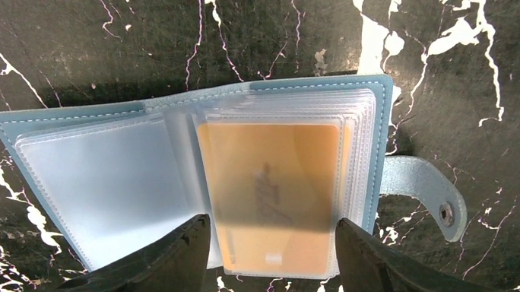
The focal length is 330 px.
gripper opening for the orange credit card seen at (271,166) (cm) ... 5.3
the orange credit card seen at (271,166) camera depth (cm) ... 13.0
